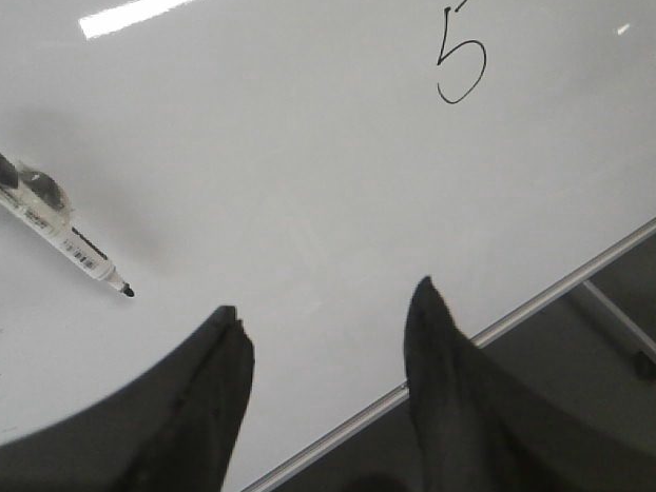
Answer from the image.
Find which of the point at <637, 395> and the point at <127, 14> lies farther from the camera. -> the point at <637, 395>
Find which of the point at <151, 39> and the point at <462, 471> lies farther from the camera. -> the point at <151, 39>
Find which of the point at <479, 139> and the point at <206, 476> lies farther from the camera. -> the point at <479, 139>
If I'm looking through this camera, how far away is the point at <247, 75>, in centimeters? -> 32.9 cm
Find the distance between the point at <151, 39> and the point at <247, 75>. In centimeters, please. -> 6.0 cm
